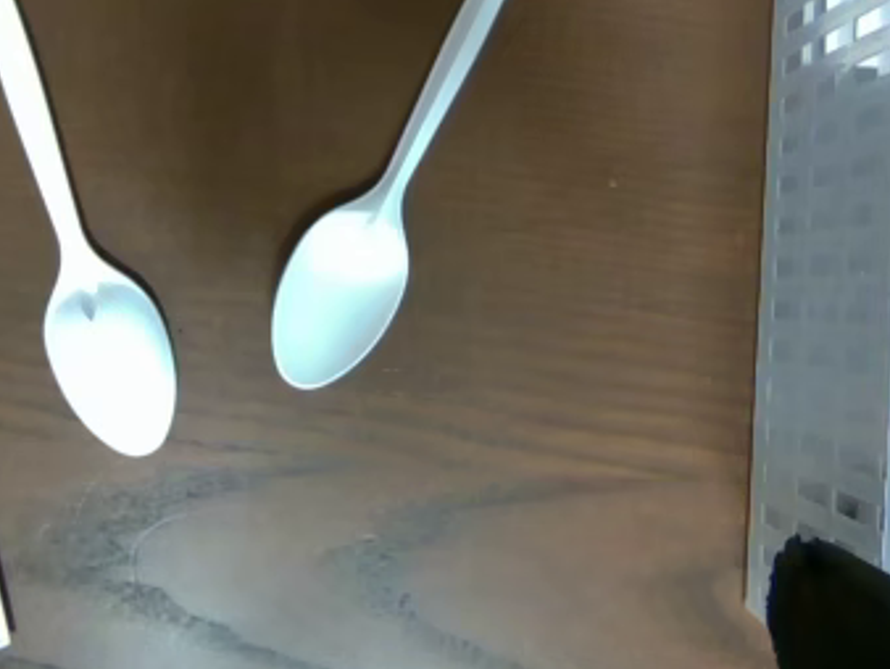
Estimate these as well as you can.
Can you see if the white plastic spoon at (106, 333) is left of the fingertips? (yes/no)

yes

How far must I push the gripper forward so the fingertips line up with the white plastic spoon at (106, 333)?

about 6.6 inches

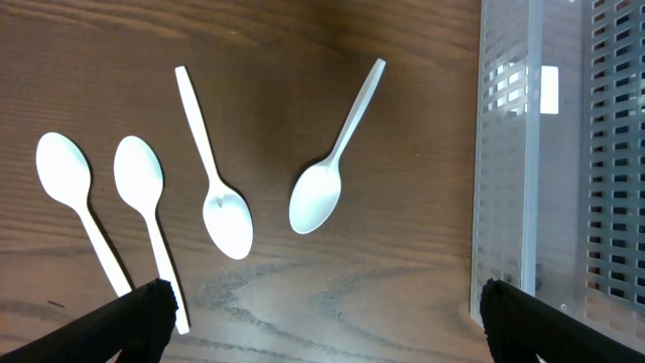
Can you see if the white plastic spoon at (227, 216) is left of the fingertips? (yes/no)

yes

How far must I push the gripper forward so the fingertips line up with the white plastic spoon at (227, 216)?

about 6.5 inches

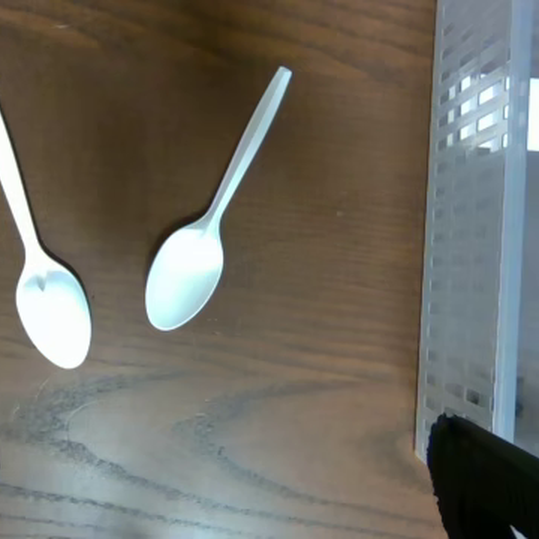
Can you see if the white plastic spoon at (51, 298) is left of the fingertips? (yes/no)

yes

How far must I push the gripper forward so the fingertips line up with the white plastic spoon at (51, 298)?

about 6.6 inches

